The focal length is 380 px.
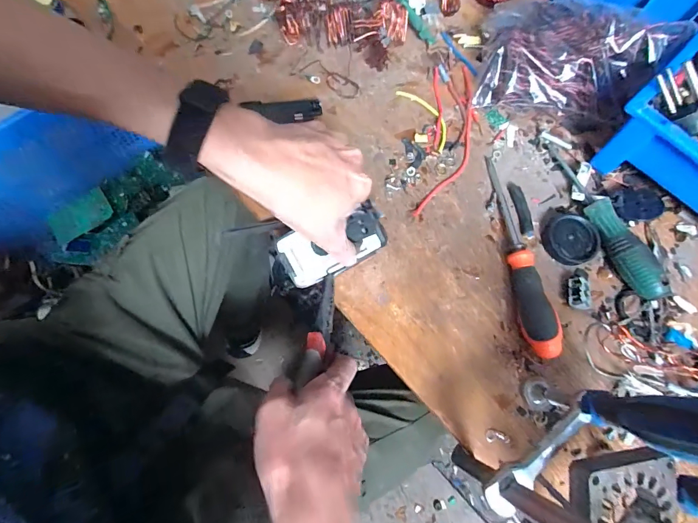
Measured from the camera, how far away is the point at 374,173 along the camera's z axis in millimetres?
417

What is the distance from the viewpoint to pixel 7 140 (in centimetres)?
83.5

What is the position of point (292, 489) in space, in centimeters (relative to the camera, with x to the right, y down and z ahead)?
(-3.4, 13.6, 22.7)

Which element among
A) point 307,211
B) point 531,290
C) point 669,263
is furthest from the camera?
point 669,263

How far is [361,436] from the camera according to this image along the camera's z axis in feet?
0.952

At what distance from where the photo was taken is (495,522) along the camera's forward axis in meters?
0.966

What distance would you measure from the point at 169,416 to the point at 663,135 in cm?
59.6

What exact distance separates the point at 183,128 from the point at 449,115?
797 millimetres

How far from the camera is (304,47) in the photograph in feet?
1.516

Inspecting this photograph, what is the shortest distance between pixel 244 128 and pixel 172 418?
14.35 inches

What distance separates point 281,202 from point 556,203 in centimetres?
31.2

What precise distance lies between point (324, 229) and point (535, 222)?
0.245 m

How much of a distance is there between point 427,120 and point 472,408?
314 millimetres

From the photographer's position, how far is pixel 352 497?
243 mm

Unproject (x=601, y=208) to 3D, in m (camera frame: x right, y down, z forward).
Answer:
(0.258, -0.054, 0.389)

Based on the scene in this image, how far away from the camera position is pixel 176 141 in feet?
3.359

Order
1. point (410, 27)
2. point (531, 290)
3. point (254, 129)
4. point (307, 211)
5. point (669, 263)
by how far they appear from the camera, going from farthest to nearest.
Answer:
point (410, 27), point (669, 263), point (531, 290), point (307, 211), point (254, 129)

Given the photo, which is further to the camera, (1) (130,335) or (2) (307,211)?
(1) (130,335)

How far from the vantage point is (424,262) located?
0.389 meters

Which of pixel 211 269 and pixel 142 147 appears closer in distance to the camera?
pixel 211 269

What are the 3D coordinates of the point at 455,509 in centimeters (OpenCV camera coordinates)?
(26.7, 62.5, 95.5)

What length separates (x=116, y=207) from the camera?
104.6 centimetres

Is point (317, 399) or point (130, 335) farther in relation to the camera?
point (130, 335)
